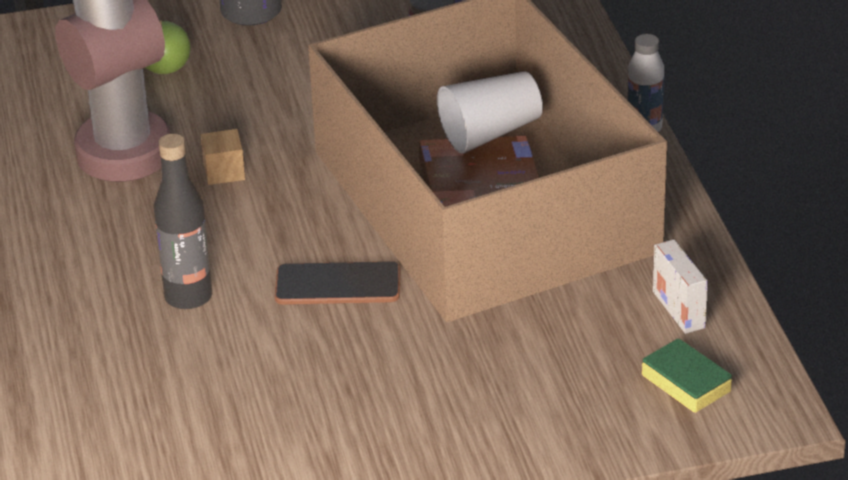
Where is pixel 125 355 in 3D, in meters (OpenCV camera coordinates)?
(-0.358, 0.139, 3.049)

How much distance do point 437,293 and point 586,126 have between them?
0.344m

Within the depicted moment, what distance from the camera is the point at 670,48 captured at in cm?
523.2

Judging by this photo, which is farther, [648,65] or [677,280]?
[648,65]

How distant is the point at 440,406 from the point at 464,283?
0.575 ft

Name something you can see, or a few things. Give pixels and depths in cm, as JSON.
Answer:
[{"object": "bottle", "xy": [181, 230], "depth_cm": 304.2}, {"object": "phone", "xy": [337, 282], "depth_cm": 313.5}]

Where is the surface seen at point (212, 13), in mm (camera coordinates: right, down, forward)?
(-304, -325, 3650)

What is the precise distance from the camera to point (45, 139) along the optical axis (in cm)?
341.2

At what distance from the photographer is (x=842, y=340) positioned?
14.689ft

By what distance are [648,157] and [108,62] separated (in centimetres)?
69.8

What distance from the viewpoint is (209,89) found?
349.5cm

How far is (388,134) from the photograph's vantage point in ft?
11.130

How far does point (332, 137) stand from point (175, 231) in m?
0.325

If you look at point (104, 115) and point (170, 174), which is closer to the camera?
point (170, 174)

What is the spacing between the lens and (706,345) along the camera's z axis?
3.032 m

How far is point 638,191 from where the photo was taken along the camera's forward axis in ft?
10.169

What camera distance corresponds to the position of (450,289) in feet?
10.016

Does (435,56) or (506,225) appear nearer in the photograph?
(506,225)
